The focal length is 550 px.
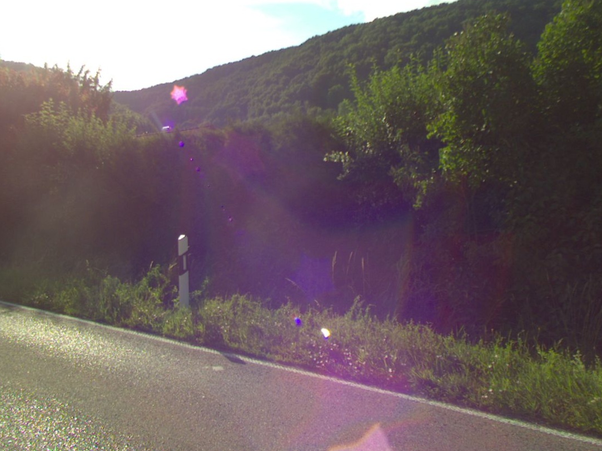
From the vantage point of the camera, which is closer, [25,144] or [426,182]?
[426,182]

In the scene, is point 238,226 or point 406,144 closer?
point 406,144

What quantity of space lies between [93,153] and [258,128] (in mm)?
4988

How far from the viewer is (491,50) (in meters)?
7.72

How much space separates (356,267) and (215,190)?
10.8 feet

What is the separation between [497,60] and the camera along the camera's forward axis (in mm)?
7070

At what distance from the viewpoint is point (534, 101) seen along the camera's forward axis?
7877mm

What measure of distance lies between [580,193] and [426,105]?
2.96 m

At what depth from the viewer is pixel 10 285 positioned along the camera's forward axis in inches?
349

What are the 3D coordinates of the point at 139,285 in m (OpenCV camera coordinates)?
(-3.62, 1.33, 12.17)

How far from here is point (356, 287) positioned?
1014cm

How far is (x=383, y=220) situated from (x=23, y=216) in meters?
10.7

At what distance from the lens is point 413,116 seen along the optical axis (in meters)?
9.58

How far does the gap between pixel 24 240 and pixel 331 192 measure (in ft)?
35.5

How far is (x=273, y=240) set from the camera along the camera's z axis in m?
11.1

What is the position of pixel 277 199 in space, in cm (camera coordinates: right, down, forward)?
(-46, -48, 1034)

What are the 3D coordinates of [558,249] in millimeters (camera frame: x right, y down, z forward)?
(2766, 236, 6650)

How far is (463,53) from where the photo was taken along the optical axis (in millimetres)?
7626

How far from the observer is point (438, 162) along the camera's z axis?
8.09 meters

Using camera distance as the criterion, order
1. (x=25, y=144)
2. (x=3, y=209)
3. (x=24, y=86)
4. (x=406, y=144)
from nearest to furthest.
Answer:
1. (x=406, y=144)
2. (x=25, y=144)
3. (x=3, y=209)
4. (x=24, y=86)

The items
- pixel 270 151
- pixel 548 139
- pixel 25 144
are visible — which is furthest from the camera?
pixel 25 144

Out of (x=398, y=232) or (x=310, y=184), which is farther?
(x=310, y=184)

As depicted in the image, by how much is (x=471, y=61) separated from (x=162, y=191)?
283 inches
